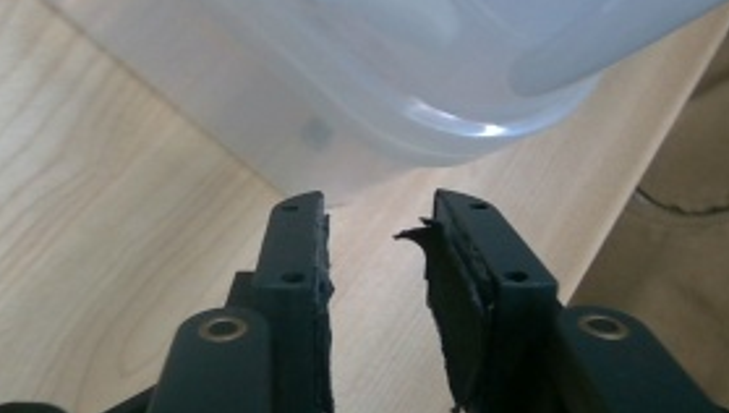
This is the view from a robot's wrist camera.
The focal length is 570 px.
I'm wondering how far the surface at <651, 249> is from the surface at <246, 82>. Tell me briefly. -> The distance from the surface at <246, 82> to the surface at <651, 249> is 8.1 inches.
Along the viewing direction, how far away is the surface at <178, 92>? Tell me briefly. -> From the viewpoint of this photo, the surface at <178, 92> is 8.2 inches away.
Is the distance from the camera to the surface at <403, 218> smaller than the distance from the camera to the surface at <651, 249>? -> yep
